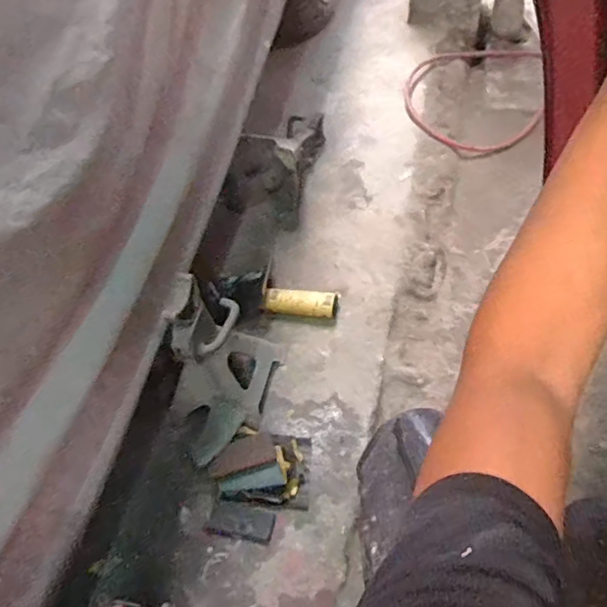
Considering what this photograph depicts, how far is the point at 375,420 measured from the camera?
94.1 cm

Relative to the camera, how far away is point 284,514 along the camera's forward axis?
846 millimetres

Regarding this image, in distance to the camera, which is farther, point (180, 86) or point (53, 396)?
point (180, 86)

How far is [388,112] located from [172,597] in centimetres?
123.7

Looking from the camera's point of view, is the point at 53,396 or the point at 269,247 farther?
the point at 269,247

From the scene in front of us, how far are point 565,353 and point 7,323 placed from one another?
55.1 cm

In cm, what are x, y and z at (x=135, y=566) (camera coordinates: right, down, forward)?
(-25.7, 40.3, 80.1)

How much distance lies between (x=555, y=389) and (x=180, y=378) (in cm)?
74.8

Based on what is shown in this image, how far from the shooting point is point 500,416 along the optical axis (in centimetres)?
28.1

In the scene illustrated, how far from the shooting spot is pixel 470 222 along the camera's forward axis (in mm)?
1229

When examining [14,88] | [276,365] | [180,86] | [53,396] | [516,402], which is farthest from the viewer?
[276,365]

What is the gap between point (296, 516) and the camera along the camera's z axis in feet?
2.777

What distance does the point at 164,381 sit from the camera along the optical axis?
35.30 inches

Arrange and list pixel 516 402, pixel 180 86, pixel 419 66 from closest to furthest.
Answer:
1. pixel 516 402
2. pixel 180 86
3. pixel 419 66

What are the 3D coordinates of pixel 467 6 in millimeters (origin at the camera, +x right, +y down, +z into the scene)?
(497, -902, 1587)

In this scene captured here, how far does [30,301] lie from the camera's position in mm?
616

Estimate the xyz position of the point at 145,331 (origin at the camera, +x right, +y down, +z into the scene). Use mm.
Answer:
(-246, 45, 817)

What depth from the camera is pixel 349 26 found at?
5.504 feet

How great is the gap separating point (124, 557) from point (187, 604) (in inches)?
4.63

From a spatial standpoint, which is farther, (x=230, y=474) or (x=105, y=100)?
(x=230, y=474)

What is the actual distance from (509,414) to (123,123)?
62.4 centimetres

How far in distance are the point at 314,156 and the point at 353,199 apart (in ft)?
0.672

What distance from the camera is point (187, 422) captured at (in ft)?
3.135
